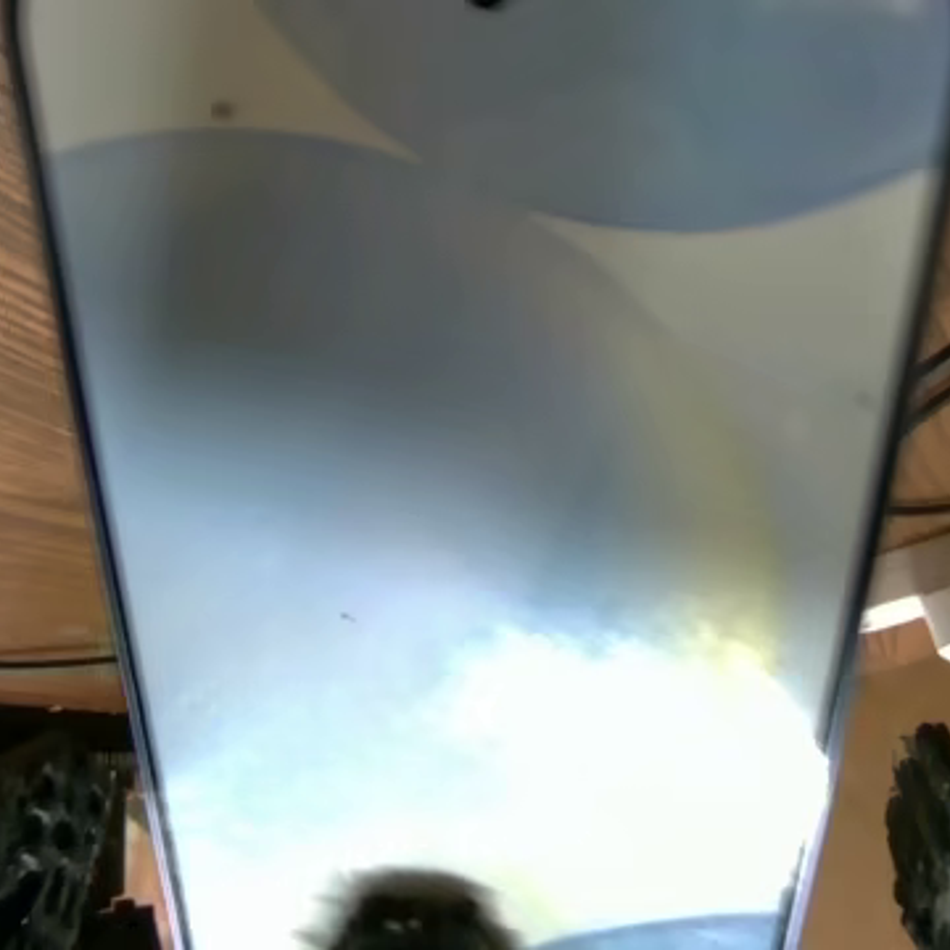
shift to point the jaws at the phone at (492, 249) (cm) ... 0.0 left, 5.8 up
